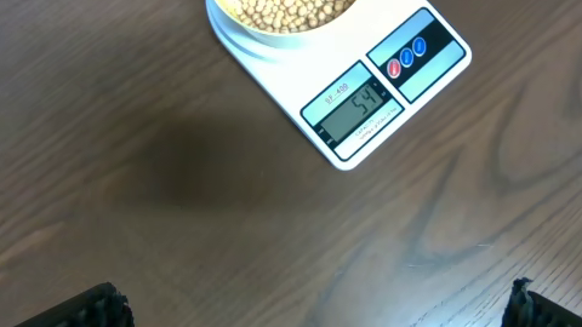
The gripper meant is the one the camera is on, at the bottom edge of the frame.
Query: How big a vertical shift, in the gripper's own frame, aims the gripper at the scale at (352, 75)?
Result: 0.1 inches up
